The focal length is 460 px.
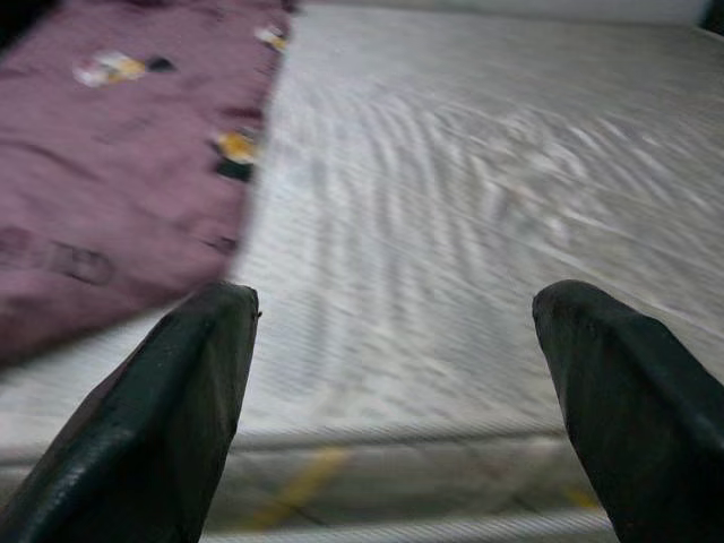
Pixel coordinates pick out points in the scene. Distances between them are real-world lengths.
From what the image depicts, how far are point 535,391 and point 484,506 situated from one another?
88 mm

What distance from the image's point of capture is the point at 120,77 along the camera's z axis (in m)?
0.70

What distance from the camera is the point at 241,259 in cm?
42.8

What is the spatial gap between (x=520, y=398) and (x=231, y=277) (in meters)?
0.26

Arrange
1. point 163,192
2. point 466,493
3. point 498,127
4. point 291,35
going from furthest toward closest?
point 291,35 > point 498,127 > point 163,192 > point 466,493

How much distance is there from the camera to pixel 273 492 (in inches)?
11.50

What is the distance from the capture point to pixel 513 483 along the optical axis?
310 mm

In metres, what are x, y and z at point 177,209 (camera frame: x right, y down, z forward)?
(-0.175, -0.055, 0.433)

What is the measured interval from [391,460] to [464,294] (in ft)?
0.55

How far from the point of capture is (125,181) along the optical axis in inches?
18.44

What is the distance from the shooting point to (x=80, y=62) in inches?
29.04

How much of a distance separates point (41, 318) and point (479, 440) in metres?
0.31

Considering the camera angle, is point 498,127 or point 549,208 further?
point 498,127

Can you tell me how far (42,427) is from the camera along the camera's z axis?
0.29 metres

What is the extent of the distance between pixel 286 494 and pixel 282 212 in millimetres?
289

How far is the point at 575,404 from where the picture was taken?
0.287 ft

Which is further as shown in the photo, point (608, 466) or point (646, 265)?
point (646, 265)

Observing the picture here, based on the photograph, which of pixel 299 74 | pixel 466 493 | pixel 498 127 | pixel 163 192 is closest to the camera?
pixel 466 493

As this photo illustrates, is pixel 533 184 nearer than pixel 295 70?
Yes

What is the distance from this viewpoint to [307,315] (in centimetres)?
38.0

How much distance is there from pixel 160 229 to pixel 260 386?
168 mm

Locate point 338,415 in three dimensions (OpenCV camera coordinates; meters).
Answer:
(-0.016, 0.100, 0.313)

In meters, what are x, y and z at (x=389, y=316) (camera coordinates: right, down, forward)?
(0.023, 0.040, 0.388)
